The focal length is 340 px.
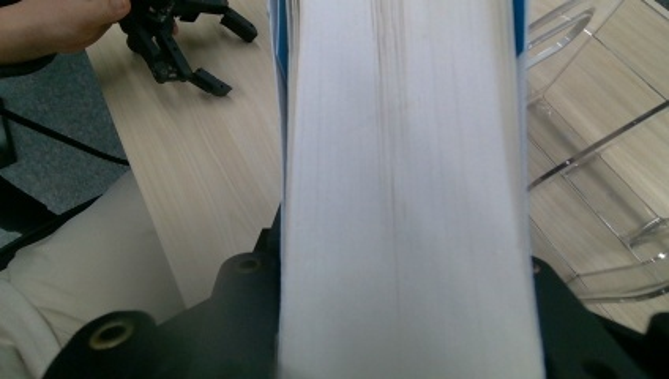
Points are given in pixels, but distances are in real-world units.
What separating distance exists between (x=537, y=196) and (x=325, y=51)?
0.313m

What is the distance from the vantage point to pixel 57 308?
370mm

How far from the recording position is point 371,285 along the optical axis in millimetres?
64

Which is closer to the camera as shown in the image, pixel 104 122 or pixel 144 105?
pixel 144 105

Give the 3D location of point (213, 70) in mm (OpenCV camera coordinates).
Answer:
(-141, -139, 402)

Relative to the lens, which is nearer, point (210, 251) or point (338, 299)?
point (338, 299)

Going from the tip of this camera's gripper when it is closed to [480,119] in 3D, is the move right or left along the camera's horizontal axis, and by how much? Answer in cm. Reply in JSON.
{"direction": "right", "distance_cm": 2.1}

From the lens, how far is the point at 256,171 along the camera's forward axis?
0.352m

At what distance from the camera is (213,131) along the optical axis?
37.2 centimetres

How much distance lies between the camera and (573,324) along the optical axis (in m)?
0.063

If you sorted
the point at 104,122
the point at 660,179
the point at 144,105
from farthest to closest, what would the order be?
the point at 104,122
the point at 144,105
the point at 660,179

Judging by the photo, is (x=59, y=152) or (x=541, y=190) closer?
(x=541, y=190)

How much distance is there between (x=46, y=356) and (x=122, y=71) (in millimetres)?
318

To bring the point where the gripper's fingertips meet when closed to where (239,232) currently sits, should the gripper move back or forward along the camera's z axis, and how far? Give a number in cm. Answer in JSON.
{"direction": "forward", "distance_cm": 21.8}

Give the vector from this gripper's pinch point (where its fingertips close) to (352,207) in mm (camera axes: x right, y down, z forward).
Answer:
(-5, -3, -45)

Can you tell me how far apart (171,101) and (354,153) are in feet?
1.256

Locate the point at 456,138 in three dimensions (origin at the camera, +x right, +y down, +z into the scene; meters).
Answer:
(0.025, -0.010, 0.069)

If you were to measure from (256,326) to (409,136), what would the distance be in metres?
0.047

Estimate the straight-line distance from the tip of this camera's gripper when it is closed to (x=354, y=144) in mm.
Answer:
45

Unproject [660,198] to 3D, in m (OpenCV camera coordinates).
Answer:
(0.301, 0.009, 0.314)

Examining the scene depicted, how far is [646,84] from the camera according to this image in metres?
0.353

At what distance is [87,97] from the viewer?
1.236 metres

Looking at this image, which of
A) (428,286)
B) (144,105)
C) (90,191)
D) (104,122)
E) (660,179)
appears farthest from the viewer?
(104,122)

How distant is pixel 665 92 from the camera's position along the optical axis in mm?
355

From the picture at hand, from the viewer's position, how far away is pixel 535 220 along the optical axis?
1.026 feet

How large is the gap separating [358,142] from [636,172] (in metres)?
0.379

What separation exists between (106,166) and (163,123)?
92.7cm
